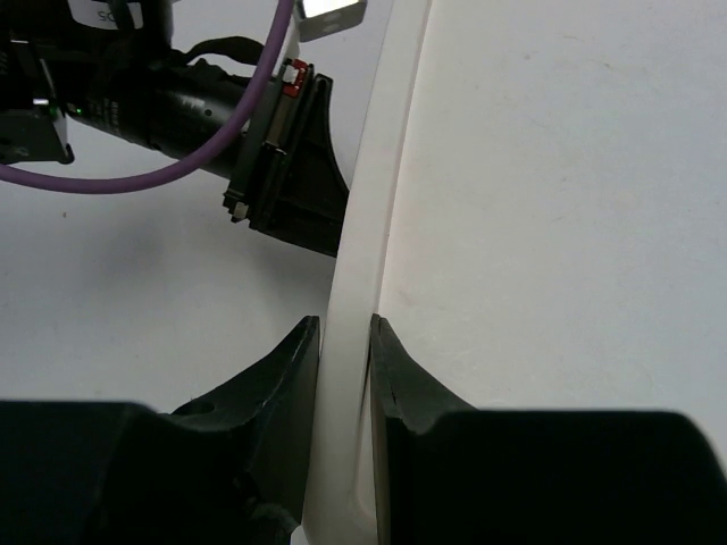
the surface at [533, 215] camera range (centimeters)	16.7
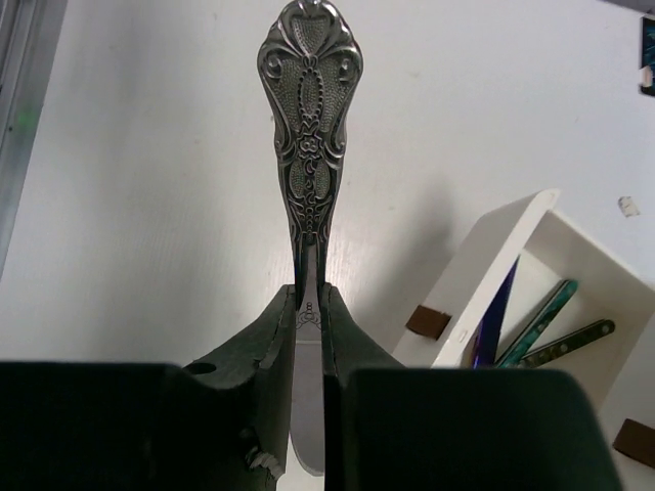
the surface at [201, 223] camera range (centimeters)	38.2
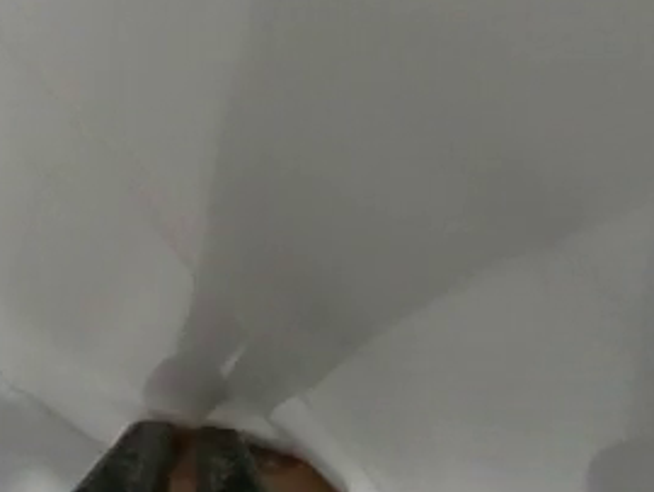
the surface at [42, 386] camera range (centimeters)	14.6
